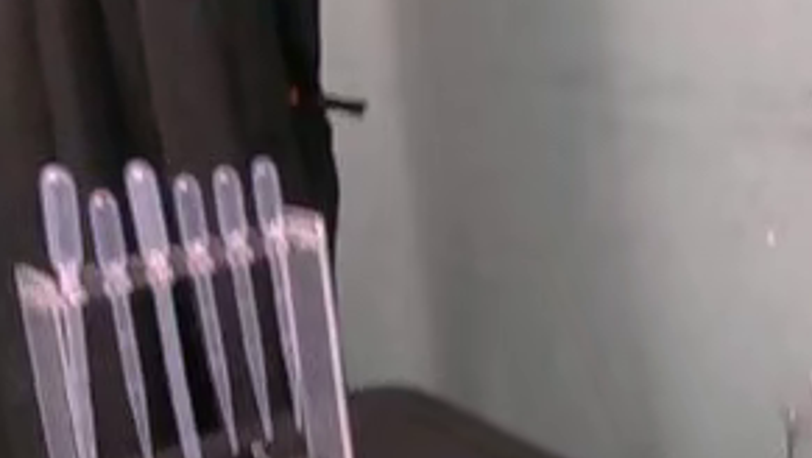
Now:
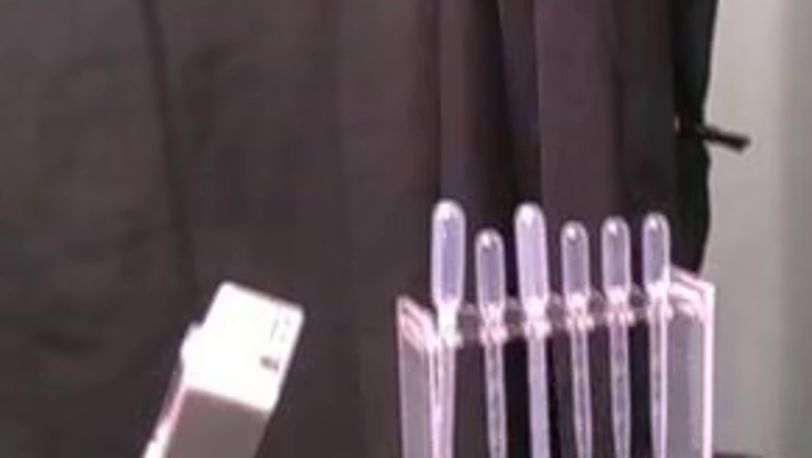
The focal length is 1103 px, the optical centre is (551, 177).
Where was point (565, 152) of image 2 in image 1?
[183, 130]
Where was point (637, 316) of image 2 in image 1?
[257, 255]
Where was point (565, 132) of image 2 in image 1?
[179, 109]
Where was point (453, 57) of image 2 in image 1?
[54, 47]
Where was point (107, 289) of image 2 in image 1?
out of view
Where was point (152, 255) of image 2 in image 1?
out of view
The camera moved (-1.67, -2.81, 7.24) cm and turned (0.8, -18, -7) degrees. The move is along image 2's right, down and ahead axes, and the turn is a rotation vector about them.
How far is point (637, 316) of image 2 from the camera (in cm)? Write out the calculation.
Same point in image 1: (257, 255)
Lens distortion: small
Corrected for the turn = (257, 255) rotated by (-0.8, 18, 7) degrees = (601, 253)
Parallax in y = 253 - 316 = -63 px
Pixels from centre = 253 - 177 = 76 px
Depth = (focal length × move down - pixels from centre × move ahead) / parallax = (1103 × (-2.81) - 76 × 7.24) / (-63) = (-3099.43 - 550.24) / (-63) = -3649.67 / (-63) = 57.9 cm
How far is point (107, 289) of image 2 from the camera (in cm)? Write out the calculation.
Same point in image 1: out of view, so can't triangulate
Depth ≈ 124.1 cm
